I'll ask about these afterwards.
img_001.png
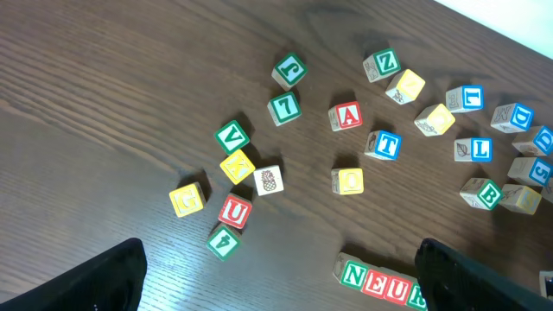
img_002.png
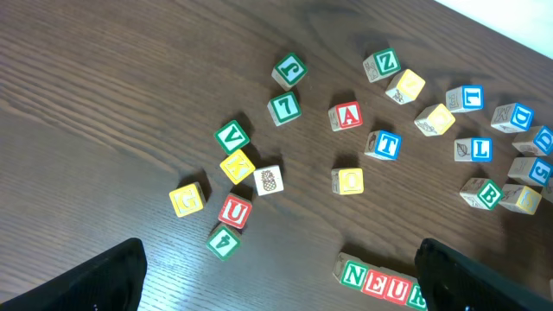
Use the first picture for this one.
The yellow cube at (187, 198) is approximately 0.03 m in width.
